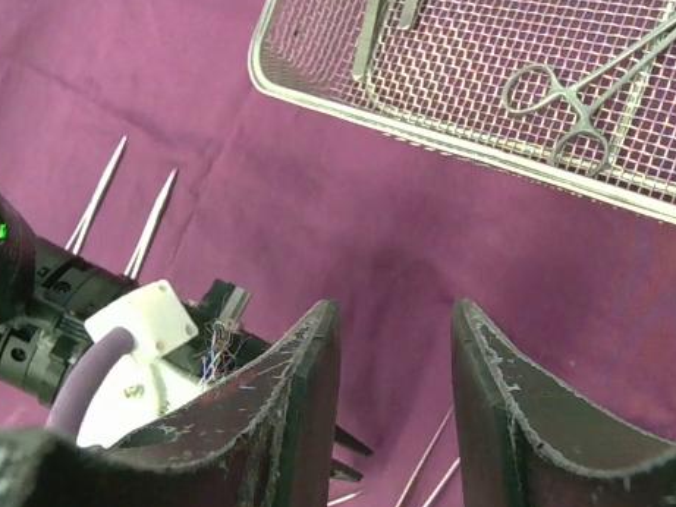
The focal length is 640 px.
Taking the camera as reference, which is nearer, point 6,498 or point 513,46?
point 6,498

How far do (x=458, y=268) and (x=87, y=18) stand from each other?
421 mm

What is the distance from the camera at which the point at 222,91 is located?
0.443m

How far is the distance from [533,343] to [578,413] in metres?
0.218

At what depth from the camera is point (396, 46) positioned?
35.7 centimetres

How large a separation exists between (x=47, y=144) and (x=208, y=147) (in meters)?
0.199

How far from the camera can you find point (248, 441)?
0.074 m

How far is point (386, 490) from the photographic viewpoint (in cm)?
32.6

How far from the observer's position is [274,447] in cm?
7.6

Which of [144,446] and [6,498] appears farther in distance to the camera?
[144,446]

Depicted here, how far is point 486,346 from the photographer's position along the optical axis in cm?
10.9

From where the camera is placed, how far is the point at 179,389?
0.583ft

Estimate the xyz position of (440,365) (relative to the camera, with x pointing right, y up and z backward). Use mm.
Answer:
(52, -56, -317)

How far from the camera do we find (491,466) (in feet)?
0.266

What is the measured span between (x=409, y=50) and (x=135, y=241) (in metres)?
0.244

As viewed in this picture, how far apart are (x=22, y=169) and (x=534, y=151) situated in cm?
46.3

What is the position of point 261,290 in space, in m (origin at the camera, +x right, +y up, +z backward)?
(-0.045, -0.022, -0.395)

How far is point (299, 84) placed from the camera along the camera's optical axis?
0.341 metres

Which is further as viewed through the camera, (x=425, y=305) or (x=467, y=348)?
(x=425, y=305)

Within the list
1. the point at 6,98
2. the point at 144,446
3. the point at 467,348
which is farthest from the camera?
the point at 6,98

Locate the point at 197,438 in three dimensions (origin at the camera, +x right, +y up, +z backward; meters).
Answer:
(-0.016, -0.021, -0.075)

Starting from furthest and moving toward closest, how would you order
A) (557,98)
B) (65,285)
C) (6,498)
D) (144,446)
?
(557,98)
(65,285)
(144,446)
(6,498)

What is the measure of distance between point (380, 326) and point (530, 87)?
0.146 metres
